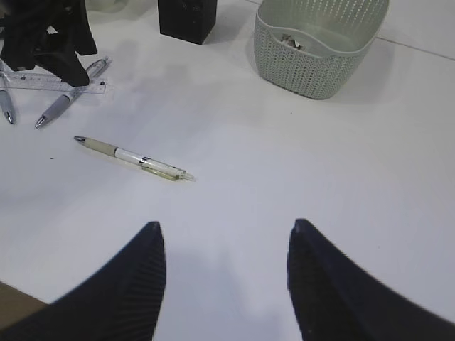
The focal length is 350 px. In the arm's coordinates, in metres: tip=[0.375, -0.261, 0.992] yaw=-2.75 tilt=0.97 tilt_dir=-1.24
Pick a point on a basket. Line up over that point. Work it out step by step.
Basket: at (311, 42)
Where the gripper would land: (200, 315)
Error right in the image ~ 0.127 m
Error up in the image ~ 0.300 m
Image right, in the arm's axes = (cos(yaw), sin(yaw)) = (cos(-2.75), sin(-2.75)) = (-0.924, -0.382)
Image up, in the arm's axes = (-sin(yaw), cos(yaw)) = (0.382, -0.924)
Move = error right * image right + error up * image up = 0.127 * (-0.924, -0.382) + 0.300 * (0.382, -0.924) = (-0.003, -0.326) m
Target = tip + move = (0.375, -0.261) + (-0.003, -0.326) = (0.372, -0.587) m
Distance to move = sqrt((-0.003)**2 + (-0.326)**2) = 0.326 m
Already lined up (within 0.02 m)? 0.326 >= 0.02, so no
